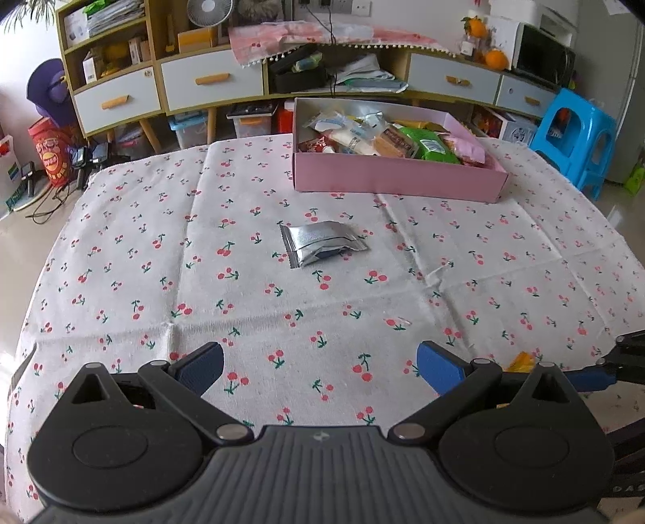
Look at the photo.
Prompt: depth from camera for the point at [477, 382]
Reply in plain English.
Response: That's 3.1 inches.

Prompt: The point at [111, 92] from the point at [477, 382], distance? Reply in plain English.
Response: I get 49.2 inches.

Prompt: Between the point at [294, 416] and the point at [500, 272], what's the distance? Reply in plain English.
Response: Estimated: 8.5 inches.

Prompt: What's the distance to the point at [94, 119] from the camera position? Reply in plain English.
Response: 30.9 inches from the camera.

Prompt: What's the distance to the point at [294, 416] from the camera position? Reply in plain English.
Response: 6.4 inches, roughly.

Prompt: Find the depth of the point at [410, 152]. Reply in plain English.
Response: I'd estimate 11.6 inches.

